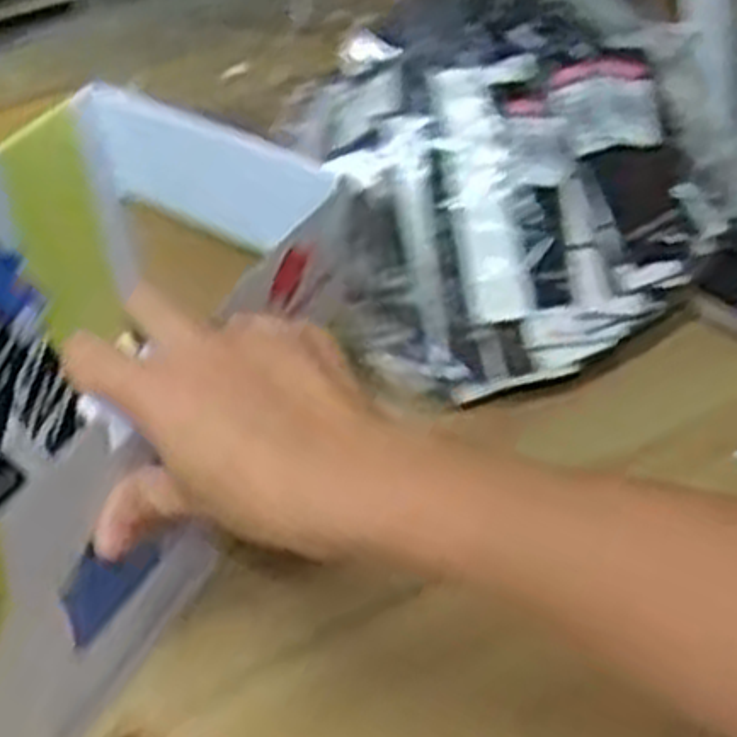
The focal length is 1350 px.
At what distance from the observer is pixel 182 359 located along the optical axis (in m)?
0.44

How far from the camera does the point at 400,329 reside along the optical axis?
59.9 centimetres

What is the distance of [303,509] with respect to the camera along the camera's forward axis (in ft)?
1.31

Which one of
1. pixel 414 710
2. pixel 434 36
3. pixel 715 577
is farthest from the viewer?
pixel 434 36

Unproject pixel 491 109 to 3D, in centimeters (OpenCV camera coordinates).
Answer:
(5.7, -12.0, 62.2)

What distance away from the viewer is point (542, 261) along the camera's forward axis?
610 mm

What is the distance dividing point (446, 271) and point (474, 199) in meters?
0.04

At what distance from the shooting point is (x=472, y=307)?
1.996 feet

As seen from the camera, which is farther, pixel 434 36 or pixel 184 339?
pixel 434 36

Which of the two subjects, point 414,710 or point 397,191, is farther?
point 397,191

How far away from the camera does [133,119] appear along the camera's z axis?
0.57m

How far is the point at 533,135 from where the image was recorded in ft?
2.03

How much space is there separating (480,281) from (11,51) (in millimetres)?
264

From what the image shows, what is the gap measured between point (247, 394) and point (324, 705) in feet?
0.45

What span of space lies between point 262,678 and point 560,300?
0.728ft

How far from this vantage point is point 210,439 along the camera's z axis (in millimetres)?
416

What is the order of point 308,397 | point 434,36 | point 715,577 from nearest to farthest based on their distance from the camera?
point 715,577
point 308,397
point 434,36

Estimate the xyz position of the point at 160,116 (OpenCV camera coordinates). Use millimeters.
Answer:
(-86, -104, 559)

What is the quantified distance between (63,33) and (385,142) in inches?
6.91

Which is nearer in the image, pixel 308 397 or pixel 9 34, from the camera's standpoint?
pixel 308 397

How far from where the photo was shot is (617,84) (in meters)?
0.64

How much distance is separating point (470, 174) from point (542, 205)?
0.126 feet

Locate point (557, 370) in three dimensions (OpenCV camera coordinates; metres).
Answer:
(0.086, 0.001, 0.614)
